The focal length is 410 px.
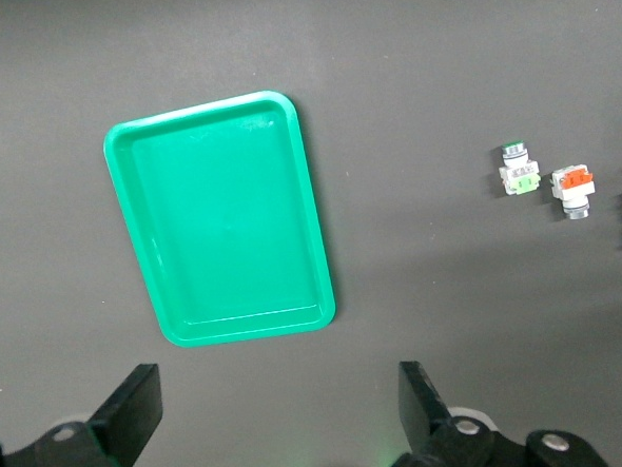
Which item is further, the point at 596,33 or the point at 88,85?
the point at 88,85

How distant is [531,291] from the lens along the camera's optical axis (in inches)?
22.46

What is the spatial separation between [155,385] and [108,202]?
1.676ft

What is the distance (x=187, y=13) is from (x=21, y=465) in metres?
0.536

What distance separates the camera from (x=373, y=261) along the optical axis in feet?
1.894

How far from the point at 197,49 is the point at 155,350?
0.454 m

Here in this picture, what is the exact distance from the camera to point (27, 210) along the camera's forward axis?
23.58 inches

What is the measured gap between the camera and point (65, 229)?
602mm

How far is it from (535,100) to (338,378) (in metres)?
0.473

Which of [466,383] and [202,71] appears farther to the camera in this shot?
[466,383]

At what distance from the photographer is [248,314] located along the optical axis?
61.4 centimetres

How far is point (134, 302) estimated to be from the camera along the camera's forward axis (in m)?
0.626

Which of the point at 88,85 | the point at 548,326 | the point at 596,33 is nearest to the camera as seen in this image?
the point at 596,33

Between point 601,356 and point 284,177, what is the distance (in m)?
0.522

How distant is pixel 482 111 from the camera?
1.683 ft

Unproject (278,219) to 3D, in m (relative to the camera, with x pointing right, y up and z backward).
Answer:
(-0.045, 0.019, -0.570)

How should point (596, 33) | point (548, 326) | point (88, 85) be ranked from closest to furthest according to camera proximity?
point (596, 33)
point (88, 85)
point (548, 326)

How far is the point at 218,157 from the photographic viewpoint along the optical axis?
1.816 feet

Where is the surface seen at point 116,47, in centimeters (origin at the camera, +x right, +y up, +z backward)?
(-25.4, 24.2, -52.8)

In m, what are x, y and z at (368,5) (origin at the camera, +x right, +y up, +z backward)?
(0.069, 0.275, -0.491)

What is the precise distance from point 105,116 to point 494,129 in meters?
0.515

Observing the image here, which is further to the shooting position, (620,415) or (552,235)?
(620,415)

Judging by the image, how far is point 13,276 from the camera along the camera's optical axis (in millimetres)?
632
